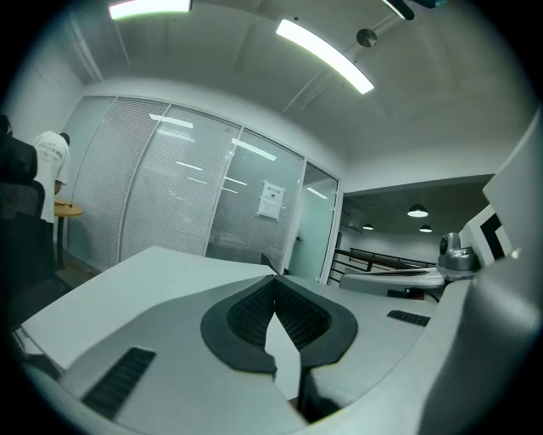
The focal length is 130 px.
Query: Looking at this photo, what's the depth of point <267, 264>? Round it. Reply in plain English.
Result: In camera coordinates, point <267, 264> has a depth of 1.3 meters.
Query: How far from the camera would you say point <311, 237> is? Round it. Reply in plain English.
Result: The range from the camera to point <311, 237> is 2.8 meters.
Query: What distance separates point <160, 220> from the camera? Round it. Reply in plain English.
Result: The distance from the camera to point <160, 220> is 1.2 meters.
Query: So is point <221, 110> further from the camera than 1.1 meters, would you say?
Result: yes
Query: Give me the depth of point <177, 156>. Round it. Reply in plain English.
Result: From the lens, point <177, 156> is about 1.3 meters away.
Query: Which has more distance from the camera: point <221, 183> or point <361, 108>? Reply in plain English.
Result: Comparing point <221, 183> and point <361, 108>, the more distant object is point <361, 108>.
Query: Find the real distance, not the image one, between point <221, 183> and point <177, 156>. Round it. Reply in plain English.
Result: The direct distance between point <221, 183> and point <177, 156> works out to 0.7 meters.
